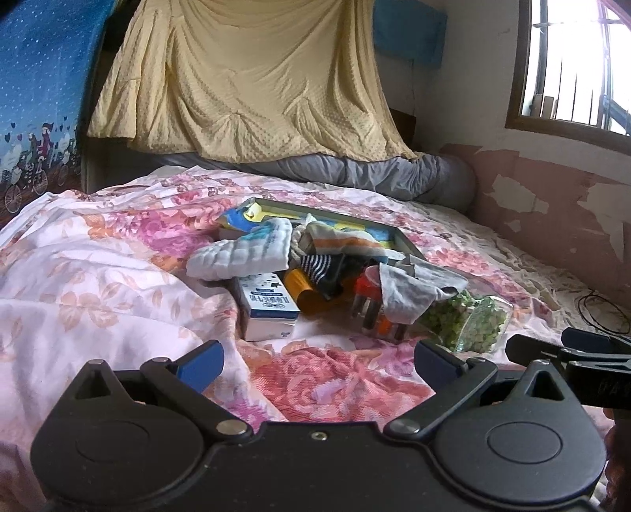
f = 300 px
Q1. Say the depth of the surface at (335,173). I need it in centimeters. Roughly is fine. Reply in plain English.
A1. In camera coordinates, the surface at (335,173) has a depth of 127 centimeters.

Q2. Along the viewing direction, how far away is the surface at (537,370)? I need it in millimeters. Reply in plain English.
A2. Looking through the camera, the surface at (537,370) is about 76 millimeters away.

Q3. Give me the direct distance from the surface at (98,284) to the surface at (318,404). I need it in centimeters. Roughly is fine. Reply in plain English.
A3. The actual distance between the surface at (98,284) and the surface at (318,404) is close to 21 centimeters.

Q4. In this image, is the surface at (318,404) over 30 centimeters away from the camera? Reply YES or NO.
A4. NO

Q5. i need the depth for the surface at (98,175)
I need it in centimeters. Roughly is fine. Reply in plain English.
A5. The camera is separated from the surface at (98,175) by 119 centimeters.

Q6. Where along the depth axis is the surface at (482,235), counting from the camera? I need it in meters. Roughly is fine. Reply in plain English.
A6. From the viewpoint of this photo, the surface at (482,235) is 1.02 meters away.

